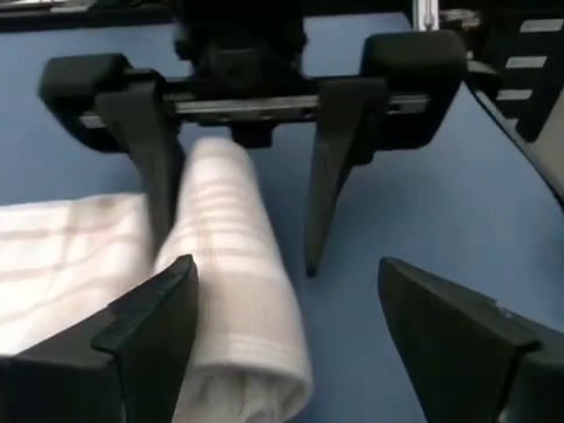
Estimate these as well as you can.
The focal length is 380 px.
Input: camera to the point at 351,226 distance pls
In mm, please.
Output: 201
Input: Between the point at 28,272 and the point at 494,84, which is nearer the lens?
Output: point at 28,272
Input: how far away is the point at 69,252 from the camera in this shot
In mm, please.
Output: 181
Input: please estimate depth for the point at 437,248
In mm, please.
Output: 188
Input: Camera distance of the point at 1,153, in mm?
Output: 264
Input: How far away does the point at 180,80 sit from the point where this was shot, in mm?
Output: 183
